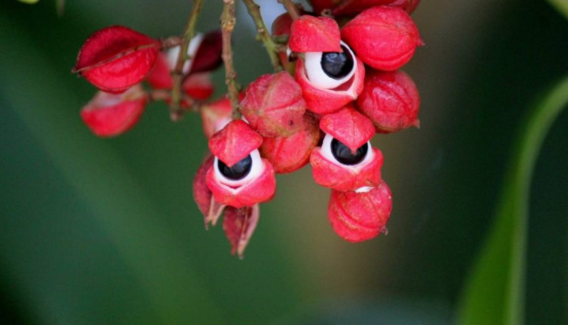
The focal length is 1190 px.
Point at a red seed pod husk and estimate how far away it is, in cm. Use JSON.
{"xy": [116, 58], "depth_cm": 37.5}
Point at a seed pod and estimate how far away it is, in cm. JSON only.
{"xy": [239, 167], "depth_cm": 36.1}
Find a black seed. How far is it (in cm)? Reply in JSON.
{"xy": [347, 153], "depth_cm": 36.1}
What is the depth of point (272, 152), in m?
0.366
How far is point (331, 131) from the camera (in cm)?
35.7
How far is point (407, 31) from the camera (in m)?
0.362
